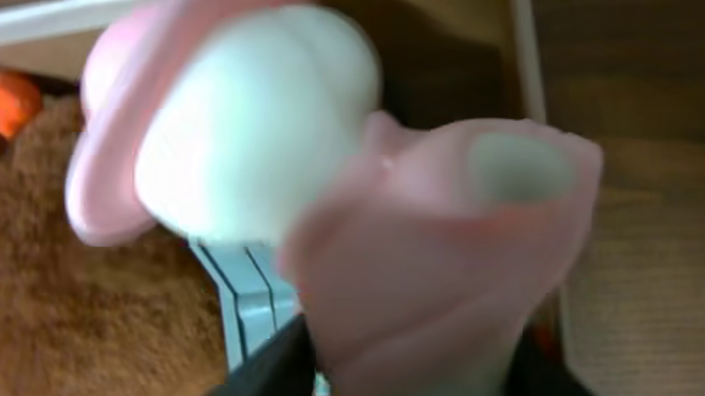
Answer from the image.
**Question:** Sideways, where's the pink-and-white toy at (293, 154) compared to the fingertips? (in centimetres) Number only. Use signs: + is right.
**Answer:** -2.1

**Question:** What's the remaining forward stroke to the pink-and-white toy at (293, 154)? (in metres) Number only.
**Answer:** 0.011

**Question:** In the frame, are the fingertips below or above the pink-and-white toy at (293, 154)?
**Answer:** below

